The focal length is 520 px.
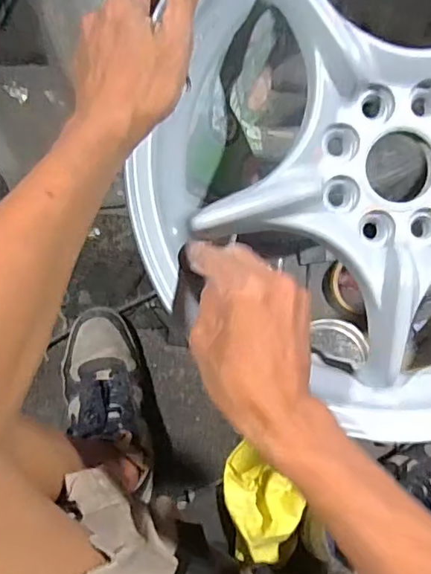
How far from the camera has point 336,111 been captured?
1.334 ft

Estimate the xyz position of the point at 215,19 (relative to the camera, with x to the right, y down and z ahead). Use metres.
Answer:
(0.000, -0.194, 0.406)

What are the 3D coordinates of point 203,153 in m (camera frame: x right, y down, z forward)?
(-0.011, -0.114, 0.470)

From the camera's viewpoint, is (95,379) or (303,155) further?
(95,379)

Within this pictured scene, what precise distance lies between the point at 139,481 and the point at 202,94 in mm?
424

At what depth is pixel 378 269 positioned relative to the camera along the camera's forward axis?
399 millimetres

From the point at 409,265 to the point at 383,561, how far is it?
0.207 metres

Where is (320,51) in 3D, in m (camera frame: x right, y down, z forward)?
(0.075, -0.166, 0.394)

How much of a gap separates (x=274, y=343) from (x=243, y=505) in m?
0.400

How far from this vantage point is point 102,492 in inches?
17.52

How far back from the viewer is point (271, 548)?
64.6 centimetres

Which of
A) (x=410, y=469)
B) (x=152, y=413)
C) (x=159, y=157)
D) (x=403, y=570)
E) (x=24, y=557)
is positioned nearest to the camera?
(x=403, y=570)

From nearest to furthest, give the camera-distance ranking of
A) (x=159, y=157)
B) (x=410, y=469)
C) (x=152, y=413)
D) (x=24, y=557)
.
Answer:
(x=24, y=557), (x=159, y=157), (x=410, y=469), (x=152, y=413)

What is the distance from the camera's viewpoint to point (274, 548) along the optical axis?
0.650 meters

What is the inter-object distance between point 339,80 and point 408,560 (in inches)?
12.69

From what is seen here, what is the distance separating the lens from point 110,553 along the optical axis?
366 millimetres

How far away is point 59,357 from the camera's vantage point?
69.1cm

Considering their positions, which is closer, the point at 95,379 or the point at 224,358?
the point at 224,358

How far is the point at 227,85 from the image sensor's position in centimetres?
47.9

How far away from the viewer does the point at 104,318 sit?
671 mm

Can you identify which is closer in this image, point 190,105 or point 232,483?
point 190,105

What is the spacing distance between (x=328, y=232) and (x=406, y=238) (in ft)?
0.199

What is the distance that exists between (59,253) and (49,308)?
0.028 metres
